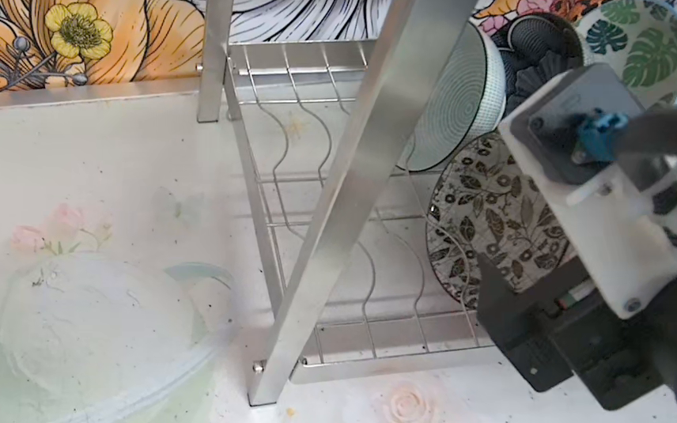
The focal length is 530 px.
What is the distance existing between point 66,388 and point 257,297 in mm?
159

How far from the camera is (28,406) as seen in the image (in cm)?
31.6

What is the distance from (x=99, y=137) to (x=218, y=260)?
0.536ft

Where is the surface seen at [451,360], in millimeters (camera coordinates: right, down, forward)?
(74, 98, 388)

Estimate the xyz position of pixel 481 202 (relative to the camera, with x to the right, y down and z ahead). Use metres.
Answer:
(0.104, -0.003, 0.461)

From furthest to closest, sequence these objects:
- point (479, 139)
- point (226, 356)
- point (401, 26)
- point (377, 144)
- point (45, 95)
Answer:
1. point (45, 95)
2. point (479, 139)
3. point (226, 356)
4. point (377, 144)
5. point (401, 26)

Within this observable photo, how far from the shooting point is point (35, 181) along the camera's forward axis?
1.382ft

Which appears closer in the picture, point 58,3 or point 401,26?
point 401,26

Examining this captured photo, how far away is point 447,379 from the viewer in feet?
1.39

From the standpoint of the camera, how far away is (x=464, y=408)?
414mm

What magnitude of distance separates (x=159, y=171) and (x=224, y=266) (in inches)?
4.23

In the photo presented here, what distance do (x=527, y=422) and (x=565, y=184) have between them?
24.8 centimetres

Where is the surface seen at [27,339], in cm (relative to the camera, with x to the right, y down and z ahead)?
(-22.7, 8.6, 34.2)

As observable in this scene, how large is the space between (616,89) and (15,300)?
0.37 meters

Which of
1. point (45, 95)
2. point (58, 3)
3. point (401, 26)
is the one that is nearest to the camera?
point (401, 26)

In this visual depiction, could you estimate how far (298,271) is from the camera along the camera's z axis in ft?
0.82

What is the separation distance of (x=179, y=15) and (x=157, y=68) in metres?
0.06

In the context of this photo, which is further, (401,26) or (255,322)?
(255,322)

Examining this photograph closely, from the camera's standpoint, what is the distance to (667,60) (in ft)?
1.75

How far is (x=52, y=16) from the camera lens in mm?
460

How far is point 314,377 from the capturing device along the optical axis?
37.2 cm

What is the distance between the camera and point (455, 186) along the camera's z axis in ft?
1.49
